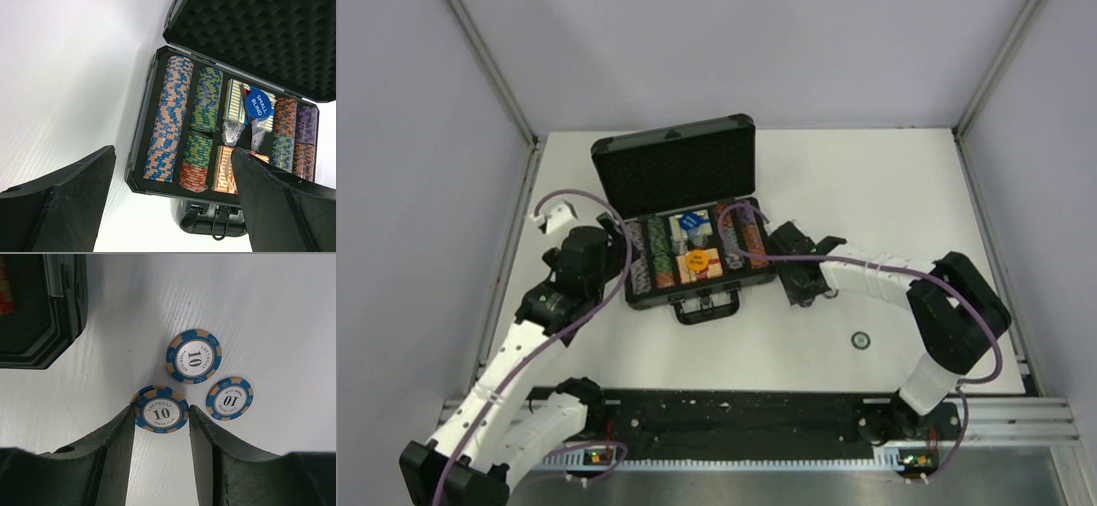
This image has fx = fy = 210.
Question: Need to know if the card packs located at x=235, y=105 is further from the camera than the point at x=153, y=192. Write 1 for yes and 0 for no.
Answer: 1

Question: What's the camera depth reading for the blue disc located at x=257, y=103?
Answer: Around 12 inches.

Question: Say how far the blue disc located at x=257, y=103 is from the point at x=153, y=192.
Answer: Roughly 8 inches.

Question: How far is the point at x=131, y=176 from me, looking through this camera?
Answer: 10 inches from the camera.

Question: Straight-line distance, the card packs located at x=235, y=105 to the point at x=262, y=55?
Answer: About 3 inches.

